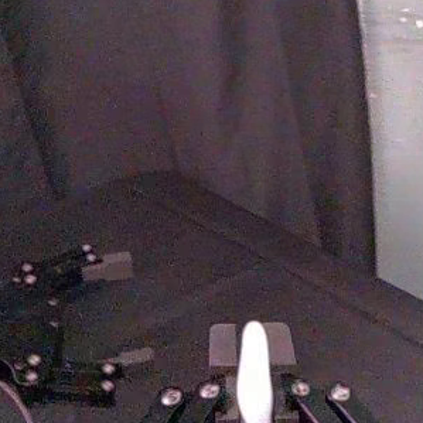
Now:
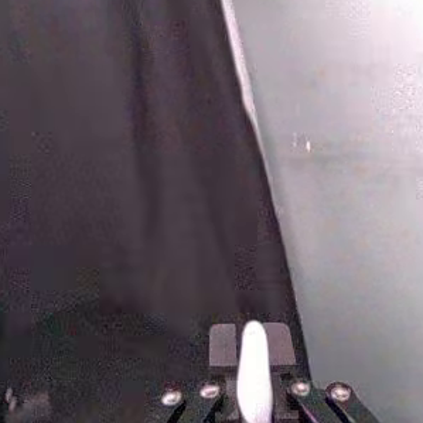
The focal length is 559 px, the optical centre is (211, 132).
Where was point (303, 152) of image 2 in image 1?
[412, 29]
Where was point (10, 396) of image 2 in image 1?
[87, 250]
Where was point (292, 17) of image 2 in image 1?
out of view
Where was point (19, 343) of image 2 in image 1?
[83, 204]
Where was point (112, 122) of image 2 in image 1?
out of view
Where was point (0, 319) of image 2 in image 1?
[65, 178]
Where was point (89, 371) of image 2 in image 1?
[158, 240]
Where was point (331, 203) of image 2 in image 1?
out of view
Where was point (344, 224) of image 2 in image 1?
out of view
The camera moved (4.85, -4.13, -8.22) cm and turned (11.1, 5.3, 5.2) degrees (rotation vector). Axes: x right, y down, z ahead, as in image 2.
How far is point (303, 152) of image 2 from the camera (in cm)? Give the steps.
Same point in image 1: (412, 29)
Lens distortion: small
Corrected for the turn = (412, 29) rotated by (-11.1, -5.3, -5.2) degrees = (347, 125)
Parallax in x = 347 - 303 = 44 px
Pixels from centre = 347 - 211 = 136 px
Depth = (focal length * move right - pixels from centre * move ahead) / parallax = (559 * 4.85 - 136 * (-8.22)) / 44 = (2711.15 - (-1117.92)) / 44 = 3829.07 / 44 = 87.0 cm
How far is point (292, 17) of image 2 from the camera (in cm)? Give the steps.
Same point in image 1: out of view, so can't triangulate
Depth: about 83.2 cm
